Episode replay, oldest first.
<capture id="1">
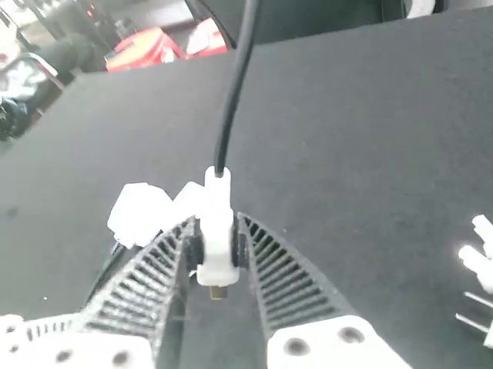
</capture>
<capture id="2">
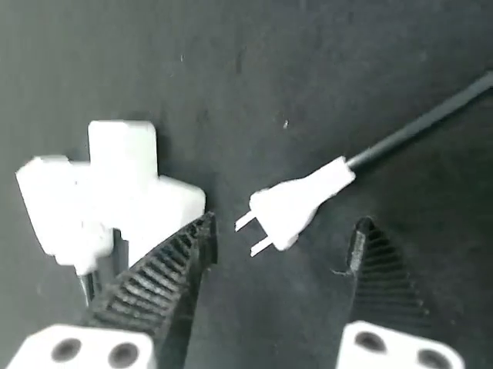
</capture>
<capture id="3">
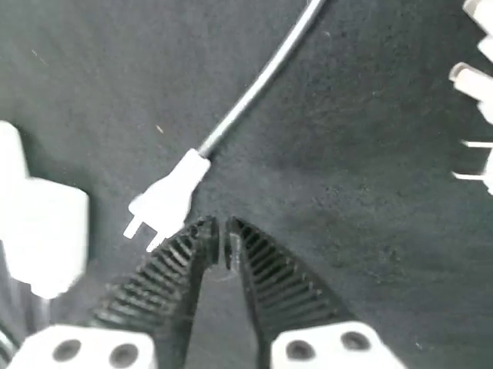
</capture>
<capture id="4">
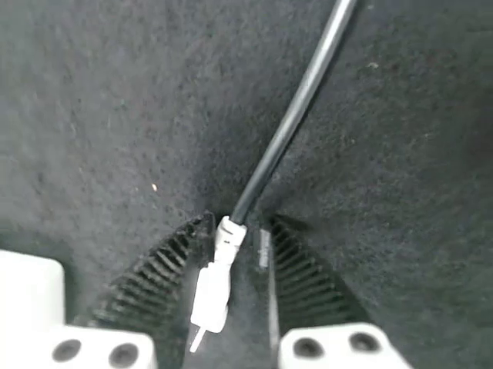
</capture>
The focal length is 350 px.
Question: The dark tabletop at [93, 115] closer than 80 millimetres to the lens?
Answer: no

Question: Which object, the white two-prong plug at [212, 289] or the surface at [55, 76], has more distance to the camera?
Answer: the white two-prong plug at [212, 289]

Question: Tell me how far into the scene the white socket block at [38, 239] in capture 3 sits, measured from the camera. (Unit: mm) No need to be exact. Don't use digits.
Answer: one hundred sixty-six millimetres

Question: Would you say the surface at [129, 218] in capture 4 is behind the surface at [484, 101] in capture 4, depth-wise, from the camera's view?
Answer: yes

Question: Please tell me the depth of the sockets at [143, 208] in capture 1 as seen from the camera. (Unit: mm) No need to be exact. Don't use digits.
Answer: three hundred fourteen millimetres

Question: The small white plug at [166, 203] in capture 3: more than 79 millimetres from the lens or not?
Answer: yes

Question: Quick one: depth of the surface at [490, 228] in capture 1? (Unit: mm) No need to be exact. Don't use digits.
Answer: one hundred ninety-three millimetres

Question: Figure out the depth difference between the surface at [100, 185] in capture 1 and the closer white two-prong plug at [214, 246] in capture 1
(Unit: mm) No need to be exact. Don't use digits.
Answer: three hundred millimetres

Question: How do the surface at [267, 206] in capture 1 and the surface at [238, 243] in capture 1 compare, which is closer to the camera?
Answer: the surface at [238, 243] in capture 1

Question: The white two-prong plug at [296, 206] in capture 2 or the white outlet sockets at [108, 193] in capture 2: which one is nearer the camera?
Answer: the white two-prong plug

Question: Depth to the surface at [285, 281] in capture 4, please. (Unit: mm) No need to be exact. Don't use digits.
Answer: ninety-six millimetres

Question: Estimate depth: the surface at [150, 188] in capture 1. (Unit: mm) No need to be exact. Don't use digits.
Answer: three hundred twenty-seven millimetres

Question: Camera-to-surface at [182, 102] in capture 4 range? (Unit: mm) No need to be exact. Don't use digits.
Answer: one hundred one millimetres

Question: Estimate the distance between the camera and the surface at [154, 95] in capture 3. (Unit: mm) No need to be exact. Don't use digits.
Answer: one hundred fifty-one millimetres

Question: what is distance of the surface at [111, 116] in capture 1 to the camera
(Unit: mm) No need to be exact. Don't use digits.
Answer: five hundred forty-one millimetres

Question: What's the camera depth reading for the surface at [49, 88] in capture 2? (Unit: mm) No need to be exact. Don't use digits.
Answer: two hundred twenty-six millimetres

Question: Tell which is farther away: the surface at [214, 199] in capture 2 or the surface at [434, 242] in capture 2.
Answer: the surface at [214, 199] in capture 2

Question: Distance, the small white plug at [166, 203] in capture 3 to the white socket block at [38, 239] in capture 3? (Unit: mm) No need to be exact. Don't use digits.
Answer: sixty-three millimetres

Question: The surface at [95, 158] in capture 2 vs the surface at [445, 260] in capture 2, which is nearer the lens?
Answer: the surface at [445, 260] in capture 2

